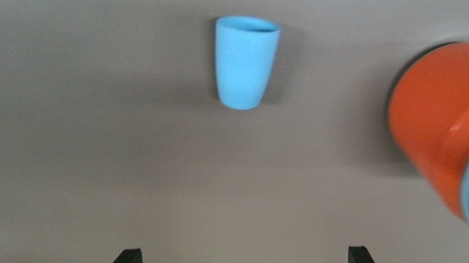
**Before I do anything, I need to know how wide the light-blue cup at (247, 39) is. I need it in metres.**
0.070 metres.

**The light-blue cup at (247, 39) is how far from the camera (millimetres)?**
401 millimetres.

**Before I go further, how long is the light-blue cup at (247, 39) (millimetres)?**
121 millimetres.

